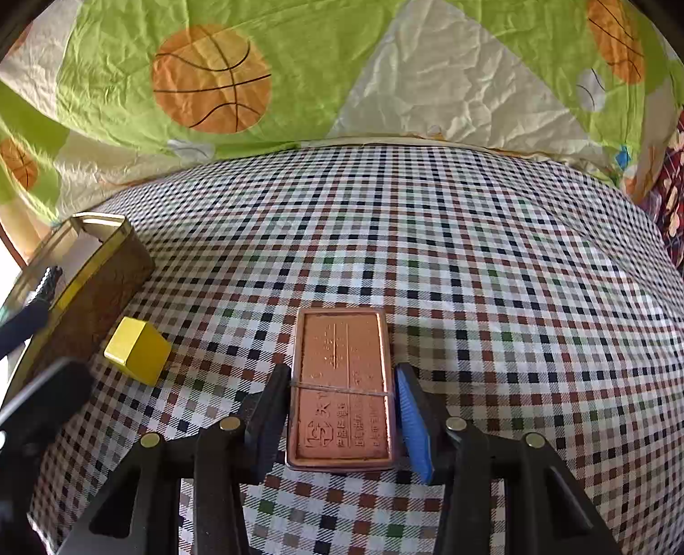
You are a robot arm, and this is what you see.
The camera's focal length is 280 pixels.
How far from the camera would you say the flat copper-coloured tin at (x=342, y=385) is? Answer in a sentence.
=> The camera sees the flat copper-coloured tin at (x=342, y=385) at a depth of 105 millimetres.
Ranking the surface at (x=296, y=526) and the surface at (x=323, y=126) by distance from the camera, which comes out farther? Answer in a sentence.
=> Of the surface at (x=296, y=526) and the surface at (x=323, y=126), the more remote from the camera is the surface at (x=323, y=126).
which of the surface at (x=191, y=213) and the surface at (x=403, y=230) does the camera see from farther away
Answer in a sentence.
=> Of the surface at (x=191, y=213) and the surface at (x=403, y=230), the one sitting further away is the surface at (x=191, y=213).
camera to the surface at (x=521, y=309) distance pls
Answer in a sentence.
=> Measured from the camera, the surface at (x=521, y=309) is 143 millimetres away.
I want to know how far the surface at (x=105, y=256) is from the camera. Answer in a sentence.
=> The image puts the surface at (x=105, y=256) at a depth of 149 millimetres.
Please tell me the depth of the surface at (x=233, y=416) as seen from the camera. Answer in a sentence.
=> The surface at (x=233, y=416) appears at a camera distance of 76 millimetres.
